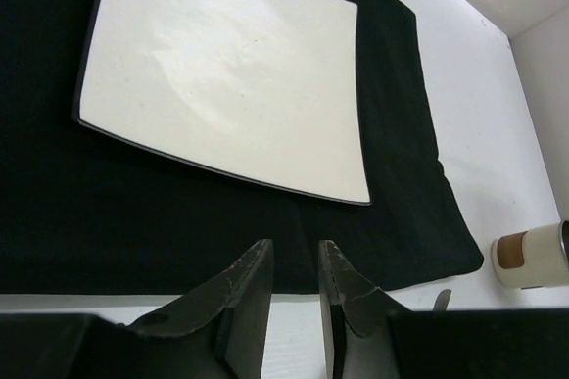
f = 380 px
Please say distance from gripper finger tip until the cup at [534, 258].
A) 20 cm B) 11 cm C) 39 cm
C
